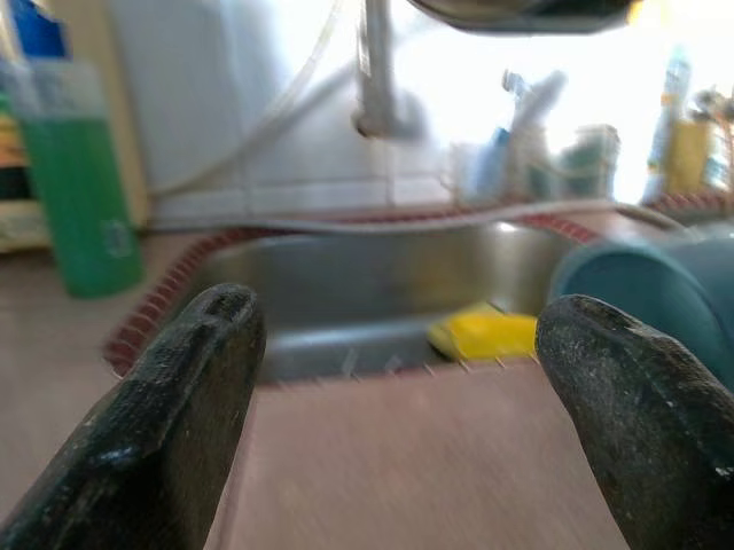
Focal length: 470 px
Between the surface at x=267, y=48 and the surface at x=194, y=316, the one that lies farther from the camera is the surface at x=267, y=48.
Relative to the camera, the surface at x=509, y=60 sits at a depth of 0.594 metres.
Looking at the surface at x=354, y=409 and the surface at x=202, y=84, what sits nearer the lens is the surface at x=354, y=409.
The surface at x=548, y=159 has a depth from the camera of 0.535 metres.
